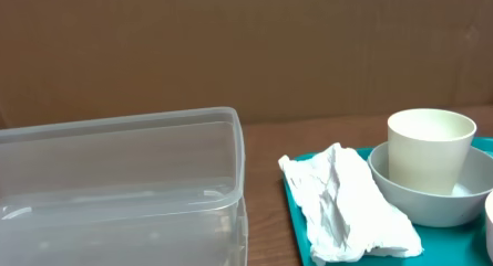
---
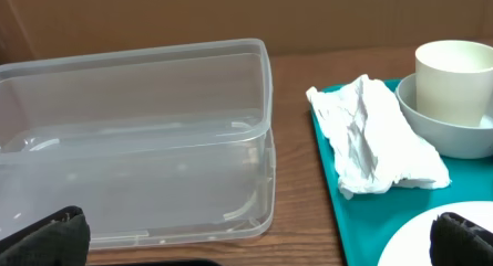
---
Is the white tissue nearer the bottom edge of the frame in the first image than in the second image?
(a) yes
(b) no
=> (a)
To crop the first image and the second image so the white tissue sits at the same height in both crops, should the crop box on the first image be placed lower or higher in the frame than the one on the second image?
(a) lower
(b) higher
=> (a)
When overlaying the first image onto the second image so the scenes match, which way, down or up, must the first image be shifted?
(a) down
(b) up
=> (b)
